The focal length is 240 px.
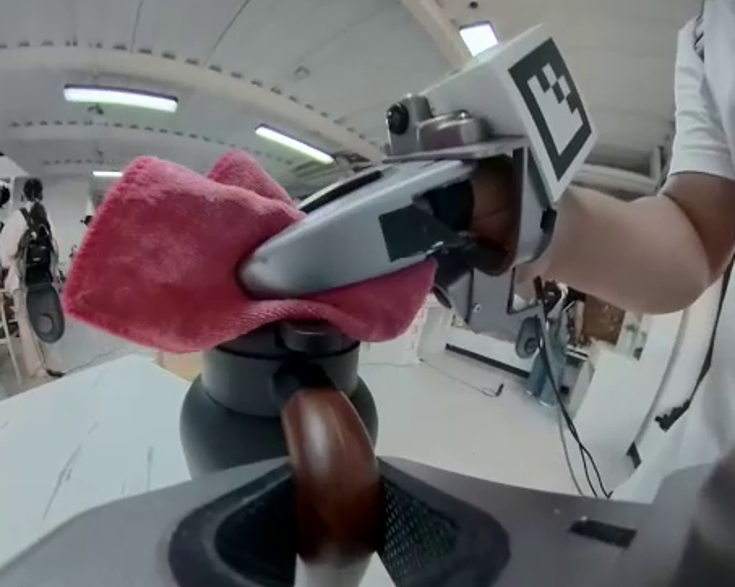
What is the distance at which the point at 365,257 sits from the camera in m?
0.11

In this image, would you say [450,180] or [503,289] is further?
[503,289]

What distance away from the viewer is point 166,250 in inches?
3.44

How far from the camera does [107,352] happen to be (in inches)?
60.67

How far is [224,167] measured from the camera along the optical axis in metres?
0.12

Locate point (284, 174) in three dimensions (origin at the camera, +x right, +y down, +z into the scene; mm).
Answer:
(-1703, -2632, 4968)

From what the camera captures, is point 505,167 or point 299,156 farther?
point 299,156

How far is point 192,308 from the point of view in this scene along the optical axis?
0.323ft

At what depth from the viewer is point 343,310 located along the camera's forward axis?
0.411 feet

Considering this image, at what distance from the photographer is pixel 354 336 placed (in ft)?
0.43

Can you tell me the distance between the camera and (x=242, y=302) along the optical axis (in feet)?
0.36

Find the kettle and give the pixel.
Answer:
(232, 420)

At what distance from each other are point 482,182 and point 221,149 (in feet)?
17.48

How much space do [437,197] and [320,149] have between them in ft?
12.84

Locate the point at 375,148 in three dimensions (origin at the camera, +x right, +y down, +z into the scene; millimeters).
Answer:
(176, -2364, 3822)

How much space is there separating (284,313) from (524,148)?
0.15m

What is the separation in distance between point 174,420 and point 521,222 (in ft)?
1.49
